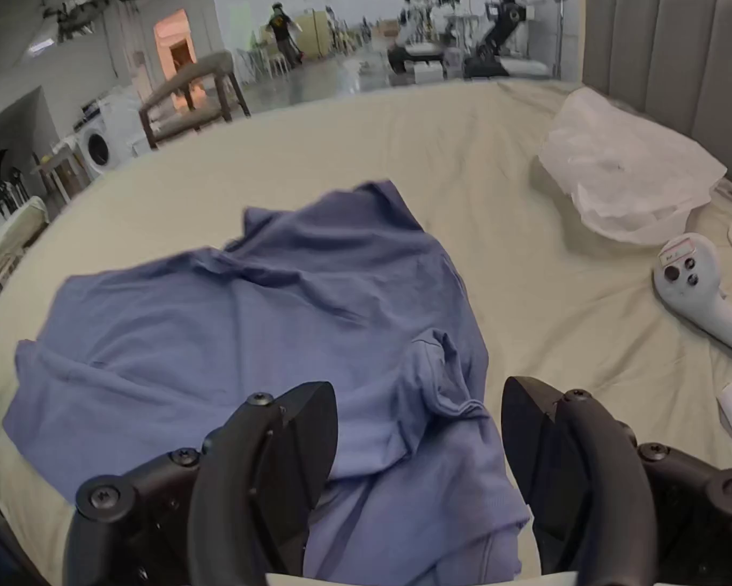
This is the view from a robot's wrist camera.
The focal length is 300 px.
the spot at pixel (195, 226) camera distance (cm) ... 42
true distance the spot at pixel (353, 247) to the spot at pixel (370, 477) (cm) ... 20
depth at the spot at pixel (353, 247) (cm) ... 29
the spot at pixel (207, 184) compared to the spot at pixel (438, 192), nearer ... spot at pixel (438, 192)
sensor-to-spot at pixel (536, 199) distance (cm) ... 31
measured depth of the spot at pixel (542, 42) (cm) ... 224
